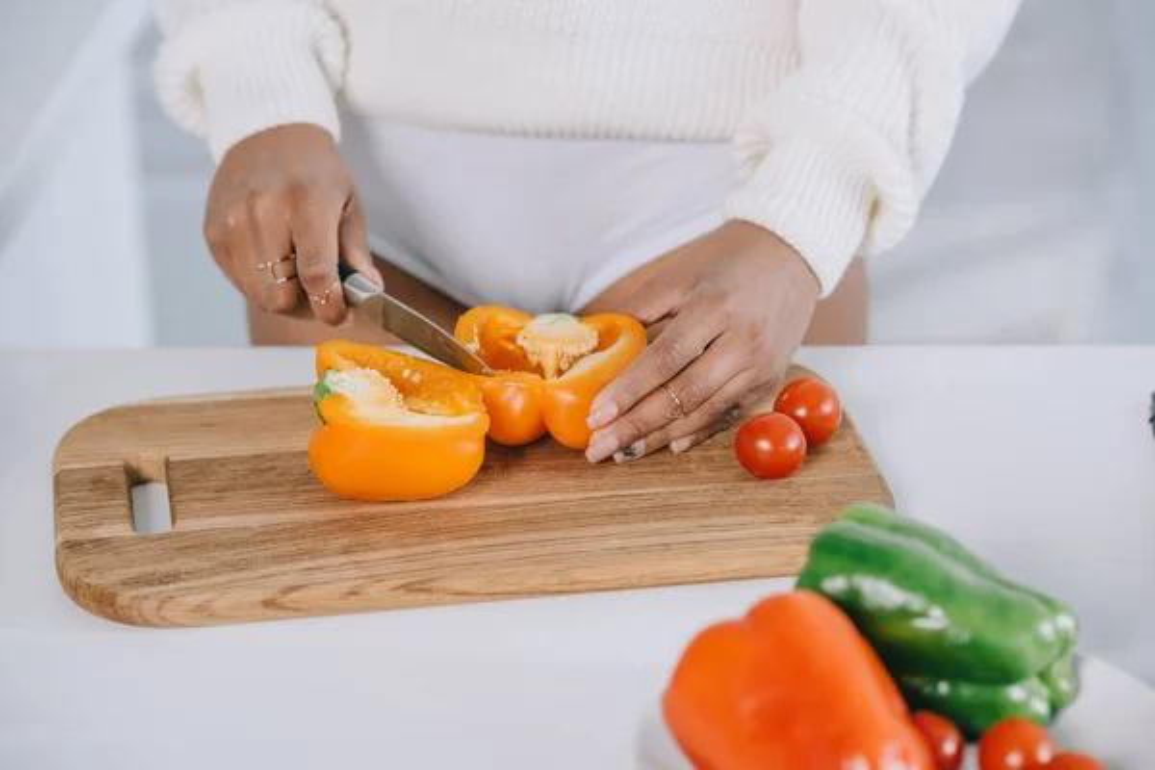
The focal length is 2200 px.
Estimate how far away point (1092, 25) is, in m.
1.40
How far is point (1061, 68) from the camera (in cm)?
139.6
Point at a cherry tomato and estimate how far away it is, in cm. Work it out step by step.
Location: (770, 445)
Edge pixels: (734, 443), (805, 447)
Size in the image = sqrt((805 - 734)^2 + (447 - 443)^2) = 71 px
True size ≈ 3.2 cm
Depth = focal length * true size / size in the image = 2200 * 3.2 / 71 = 99.2 cm
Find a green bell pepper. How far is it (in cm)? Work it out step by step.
Location: (946, 618)
Edge pixels: (821, 532), (1067, 703)
Size in the image = sqrt((1067 - 821)^2 + (703 - 532)^2) = 300 px
True size ≈ 10.4 cm
Depth = focal length * true size / size in the image = 2200 * 10.4 / 300 = 76.3 cm
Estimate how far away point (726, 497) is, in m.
0.98
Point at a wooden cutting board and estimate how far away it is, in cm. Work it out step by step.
Location: (407, 547)
Edge pixels: (60, 518), (892, 501)
Size in the image = sqrt((892 - 60)^2 + (518 - 501)^2) = 832 px
True size ≈ 36.1 cm
Depth = focal length * true size / size in the image = 2200 * 36.1 / 832 = 95.5 cm
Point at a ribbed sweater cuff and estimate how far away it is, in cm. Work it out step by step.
Location: (807, 205)
Edge pixels: (763, 160), (855, 251)
Size in the image = sqrt((855 - 763)^2 + (251 - 160)^2) = 129 px
True size ≈ 6.2 cm
Depth = focal length * true size / size in the image = 2200 * 6.2 / 129 = 105.7 cm
